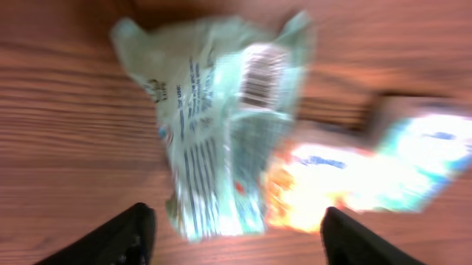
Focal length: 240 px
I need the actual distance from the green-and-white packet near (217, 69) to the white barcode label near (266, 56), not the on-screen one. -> 0.019 m
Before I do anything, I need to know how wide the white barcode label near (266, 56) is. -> 0.015 m
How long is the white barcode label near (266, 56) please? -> 0.026 m
